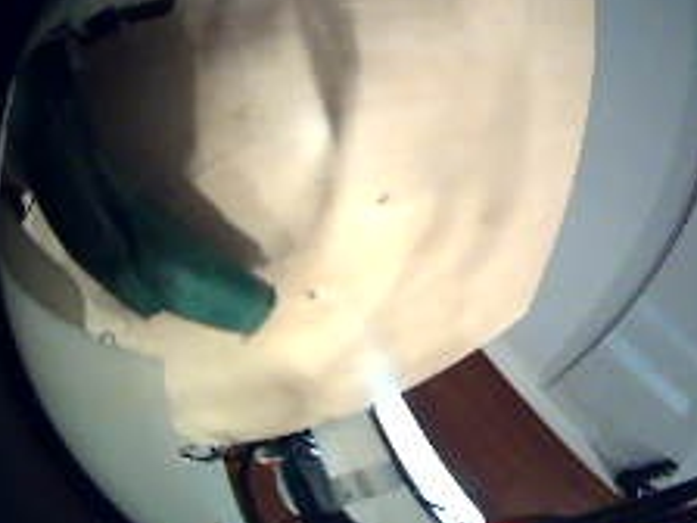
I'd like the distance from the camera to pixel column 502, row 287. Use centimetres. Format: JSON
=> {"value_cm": 21.8}
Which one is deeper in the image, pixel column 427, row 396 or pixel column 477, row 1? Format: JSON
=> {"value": "pixel column 427, row 396"}
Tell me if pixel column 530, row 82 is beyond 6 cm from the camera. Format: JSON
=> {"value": true}
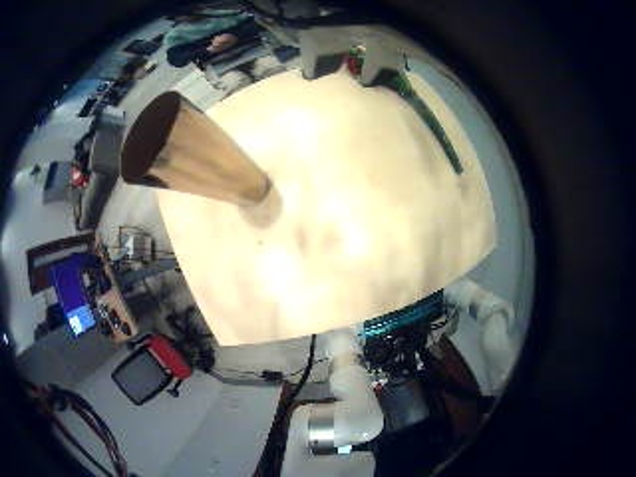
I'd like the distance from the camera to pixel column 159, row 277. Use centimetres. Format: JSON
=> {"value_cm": 156.7}
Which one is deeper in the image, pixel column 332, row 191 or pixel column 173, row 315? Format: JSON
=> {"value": "pixel column 173, row 315"}
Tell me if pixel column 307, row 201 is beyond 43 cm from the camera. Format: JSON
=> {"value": false}
